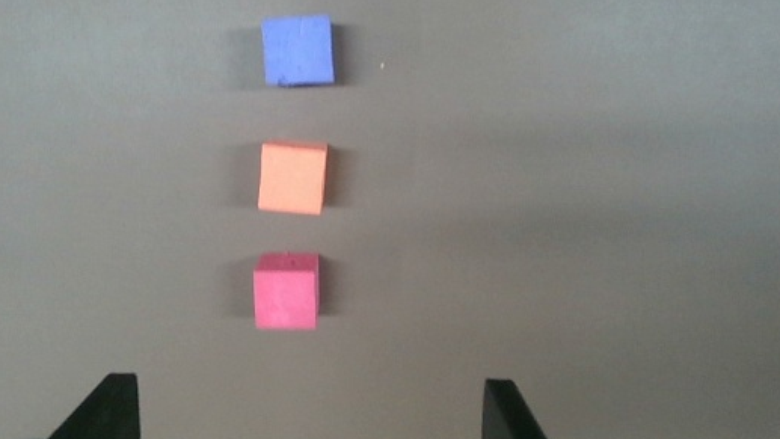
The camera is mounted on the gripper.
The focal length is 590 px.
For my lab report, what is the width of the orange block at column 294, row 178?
~6.2 cm.
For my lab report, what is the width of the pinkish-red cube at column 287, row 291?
~6.6 cm.
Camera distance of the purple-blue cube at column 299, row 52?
~52.9 cm.
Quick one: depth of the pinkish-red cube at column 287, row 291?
~57.0 cm.
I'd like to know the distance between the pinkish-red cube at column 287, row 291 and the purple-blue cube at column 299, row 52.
~22.8 cm.
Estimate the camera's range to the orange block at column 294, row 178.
~55.7 cm.
